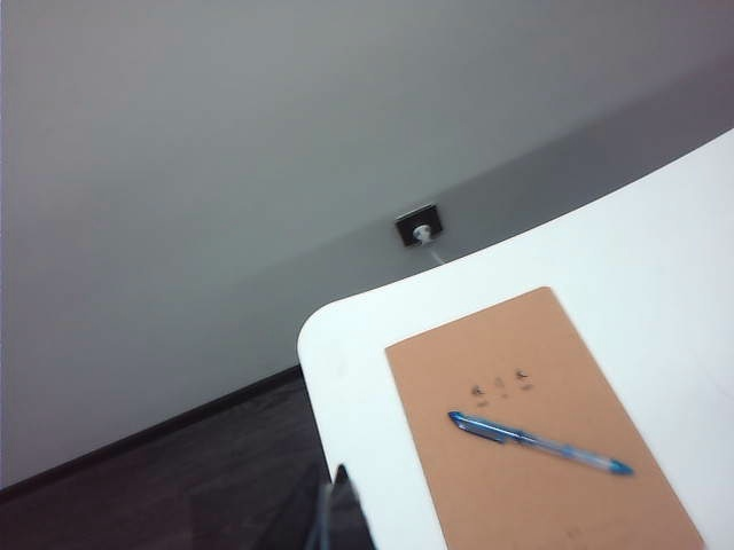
What side-to-side motion aligns the claw with the pen seen at <539, 442>? Reply in plain English.
=> It comes to 5.7 in right.
please estimate depth for the pen seen at <539, 442>
Reply in plain English.
=> Roughly 17.5 in from the viewpoint.
